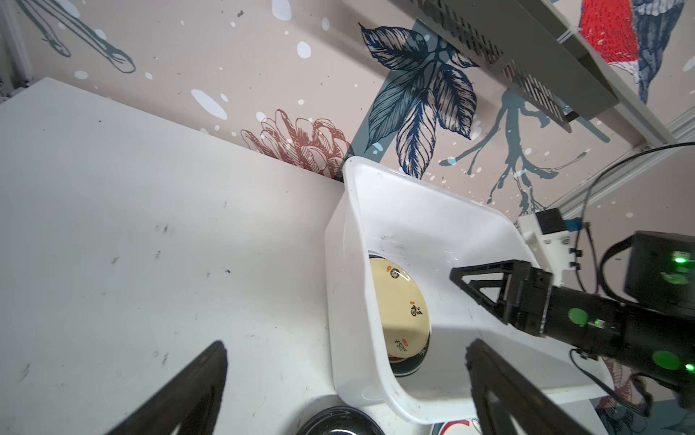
the cream plate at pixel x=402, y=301 left-right relation to gripper: Right
forward reach from fingertips to the cream plate: 0.257 m
